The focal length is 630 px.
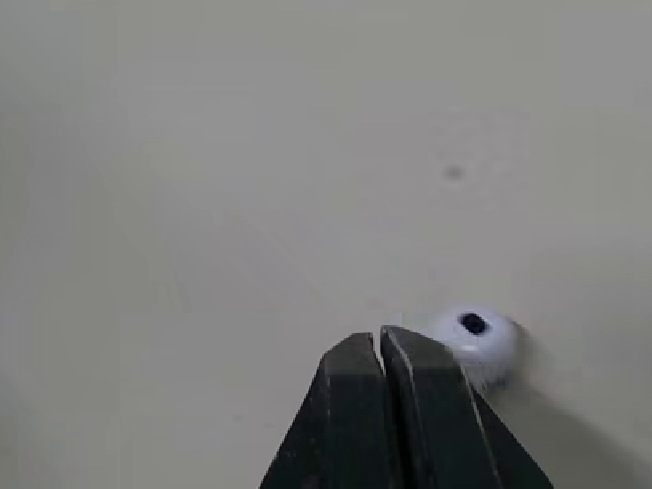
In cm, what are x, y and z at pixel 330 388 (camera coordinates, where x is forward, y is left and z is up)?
(7.4, -0.1, -1.7)

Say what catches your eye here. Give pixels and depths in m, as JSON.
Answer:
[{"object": "earbud", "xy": [474, 340], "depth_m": 0.108}]

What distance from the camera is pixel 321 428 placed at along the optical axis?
6.9cm

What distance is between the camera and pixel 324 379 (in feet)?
0.252

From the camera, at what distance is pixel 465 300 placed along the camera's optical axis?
0.118 m

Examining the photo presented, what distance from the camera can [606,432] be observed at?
0.100 m

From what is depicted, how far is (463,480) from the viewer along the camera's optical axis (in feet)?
0.201

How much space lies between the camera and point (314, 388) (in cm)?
7.6

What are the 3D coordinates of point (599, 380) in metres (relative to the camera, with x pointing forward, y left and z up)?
(0.104, -0.047, -0.023)

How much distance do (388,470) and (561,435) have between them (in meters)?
0.053

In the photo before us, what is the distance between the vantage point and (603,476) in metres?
0.097

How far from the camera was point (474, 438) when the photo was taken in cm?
6.6
